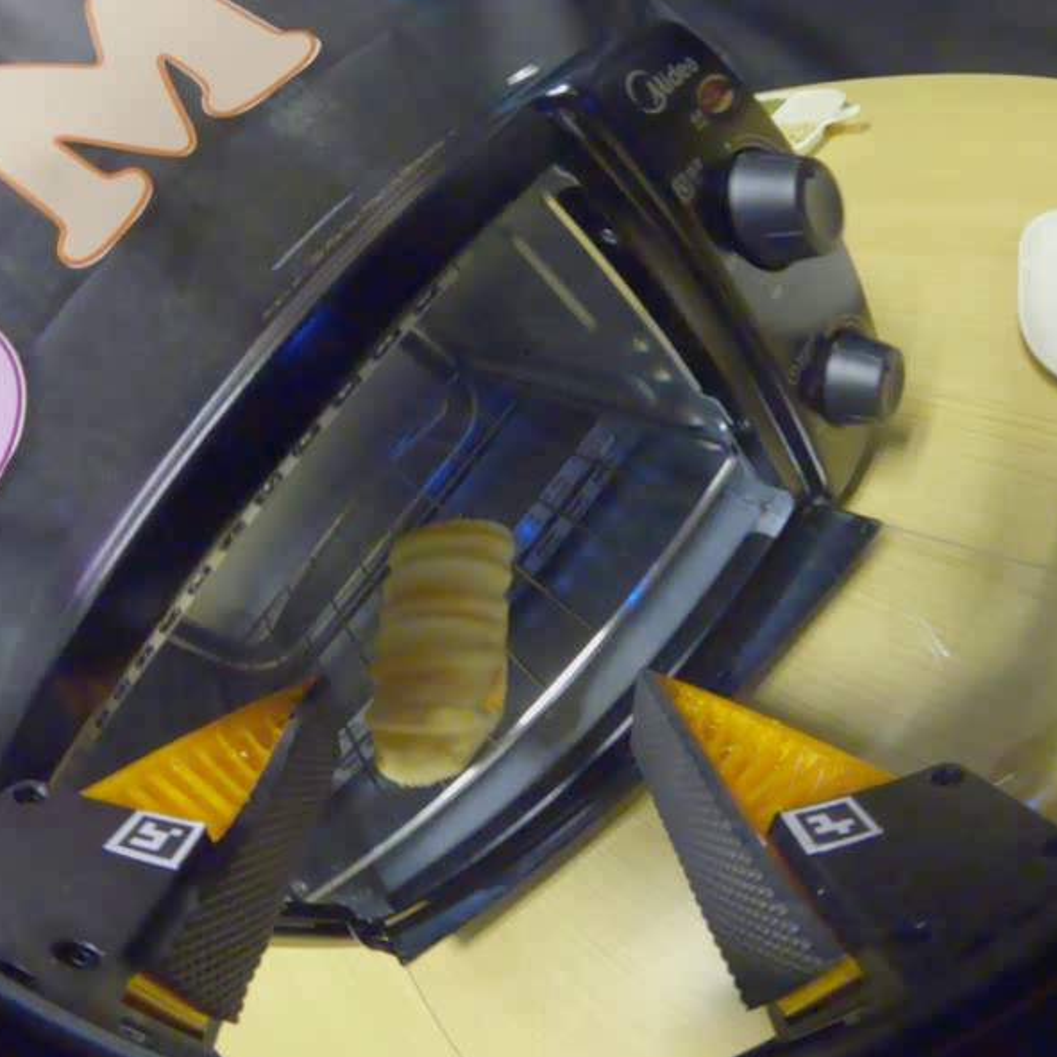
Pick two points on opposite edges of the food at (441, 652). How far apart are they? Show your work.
Actual span ≈ 3.8 cm
Opposite edges: (374, 647), (508, 658)
Span in the image = √((508 - 374)² + (658 - 647)²) = 134 px
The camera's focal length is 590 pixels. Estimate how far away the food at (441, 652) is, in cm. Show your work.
Distance from the camera = focal length · actual span / span in the image = 590 · 3.8 / 134 = 16.7 cm
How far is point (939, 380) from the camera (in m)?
0.204
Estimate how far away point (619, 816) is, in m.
0.181
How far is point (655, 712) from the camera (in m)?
0.122
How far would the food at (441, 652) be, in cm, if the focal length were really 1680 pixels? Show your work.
Distance from the camera = focal length · actual span / span in the image = 1680 · 3.8 / 134 = 47.6 cm
